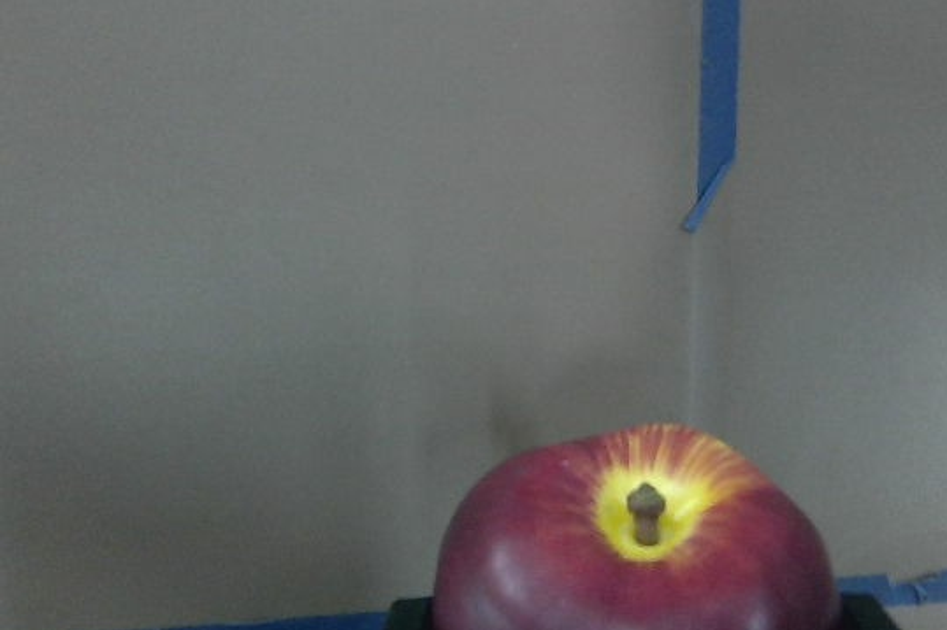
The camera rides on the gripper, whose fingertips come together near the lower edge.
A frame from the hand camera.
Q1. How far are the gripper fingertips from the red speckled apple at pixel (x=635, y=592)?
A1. 3.3 centimetres

